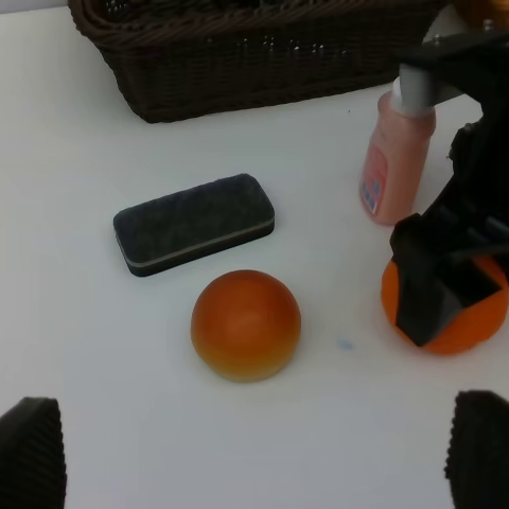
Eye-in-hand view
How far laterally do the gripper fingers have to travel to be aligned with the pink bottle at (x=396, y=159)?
Estimate: 0.102m right.
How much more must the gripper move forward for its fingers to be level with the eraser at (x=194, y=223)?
About 0.328m along the axis.
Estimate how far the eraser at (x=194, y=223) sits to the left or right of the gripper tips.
Probably 0.033m left.
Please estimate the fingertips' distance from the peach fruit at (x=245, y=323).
approx 0.253m
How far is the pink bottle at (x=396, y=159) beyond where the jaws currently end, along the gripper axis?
0.313m along the approach axis.
